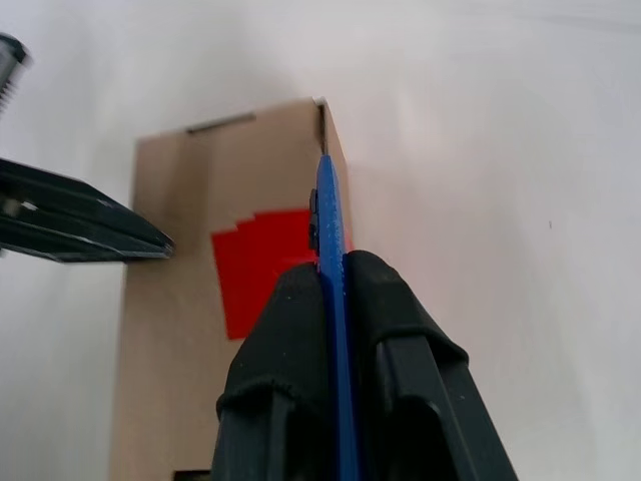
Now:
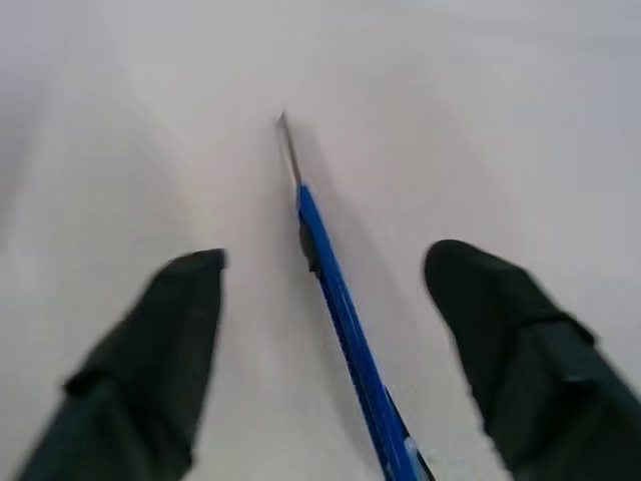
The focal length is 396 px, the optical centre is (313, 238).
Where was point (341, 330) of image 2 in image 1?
moved
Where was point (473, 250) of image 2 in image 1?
on the gripper
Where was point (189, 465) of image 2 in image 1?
on the gripper
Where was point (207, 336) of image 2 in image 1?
on the gripper
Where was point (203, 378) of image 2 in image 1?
on the gripper
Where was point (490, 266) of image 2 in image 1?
on the gripper
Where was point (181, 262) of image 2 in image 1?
on the gripper
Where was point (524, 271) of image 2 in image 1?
on the gripper
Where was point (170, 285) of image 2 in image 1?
on the gripper
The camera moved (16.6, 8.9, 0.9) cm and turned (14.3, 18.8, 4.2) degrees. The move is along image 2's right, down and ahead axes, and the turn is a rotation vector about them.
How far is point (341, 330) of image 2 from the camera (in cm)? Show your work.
Match in image 1: it moved, so can't triangulate
Depth ≈ 12.0 cm
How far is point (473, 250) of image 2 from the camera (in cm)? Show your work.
Match in image 1: it moves with the camera, so can't triangulate
Depth ≈ 8.9 cm
